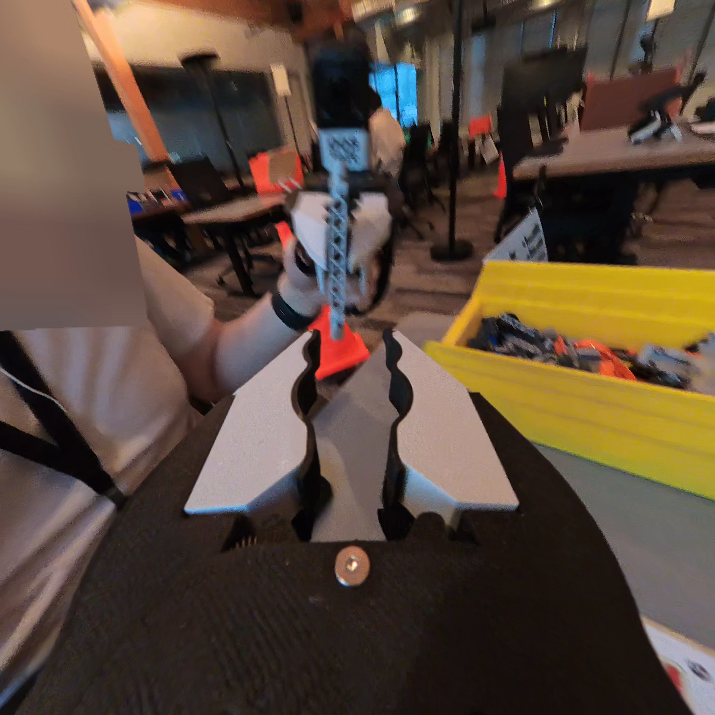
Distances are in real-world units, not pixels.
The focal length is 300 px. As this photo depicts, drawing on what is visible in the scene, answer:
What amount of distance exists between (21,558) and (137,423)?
0.378ft

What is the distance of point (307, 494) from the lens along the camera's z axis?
0.246ft

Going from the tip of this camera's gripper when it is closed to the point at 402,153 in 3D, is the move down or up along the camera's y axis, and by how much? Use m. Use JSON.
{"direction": "up", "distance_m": 1.983}

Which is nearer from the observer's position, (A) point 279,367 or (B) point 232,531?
(B) point 232,531

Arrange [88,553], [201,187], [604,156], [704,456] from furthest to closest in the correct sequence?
[201,187] → [604,156] → [88,553] → [704,456]

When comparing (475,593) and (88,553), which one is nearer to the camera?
(475,593)

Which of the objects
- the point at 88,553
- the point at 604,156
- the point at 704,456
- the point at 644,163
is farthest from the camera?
the point at 604,156

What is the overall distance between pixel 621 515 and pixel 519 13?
7.940 m

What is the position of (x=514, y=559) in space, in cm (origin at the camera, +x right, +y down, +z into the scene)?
(2.8, 3.7, 5.4)

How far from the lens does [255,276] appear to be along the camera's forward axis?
3.116m

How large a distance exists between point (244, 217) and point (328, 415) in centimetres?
208.7

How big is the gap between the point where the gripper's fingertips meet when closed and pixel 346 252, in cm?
4.3

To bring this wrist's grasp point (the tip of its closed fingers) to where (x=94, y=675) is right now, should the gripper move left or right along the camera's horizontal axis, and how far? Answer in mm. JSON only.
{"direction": "left", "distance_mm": 33}

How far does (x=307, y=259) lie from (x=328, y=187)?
0.056m

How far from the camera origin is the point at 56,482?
0.773 ft

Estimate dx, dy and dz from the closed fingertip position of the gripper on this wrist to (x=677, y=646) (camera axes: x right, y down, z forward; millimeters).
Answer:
(185, 179, 19)

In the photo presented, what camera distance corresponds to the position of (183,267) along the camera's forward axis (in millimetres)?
3710

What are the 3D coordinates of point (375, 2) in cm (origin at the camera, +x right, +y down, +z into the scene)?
(28.6, -562.5, 475.2)

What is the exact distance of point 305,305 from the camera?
1.065ft

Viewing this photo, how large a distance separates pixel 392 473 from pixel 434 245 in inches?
116.14

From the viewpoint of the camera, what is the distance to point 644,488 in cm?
24.4

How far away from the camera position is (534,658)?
4.1 centimetres

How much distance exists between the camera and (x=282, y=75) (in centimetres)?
454.9

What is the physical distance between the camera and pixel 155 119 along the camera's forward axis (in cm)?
437.8

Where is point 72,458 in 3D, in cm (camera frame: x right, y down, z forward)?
(-22.9, 8.1, 24.0)

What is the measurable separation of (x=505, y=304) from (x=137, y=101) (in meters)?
5.344
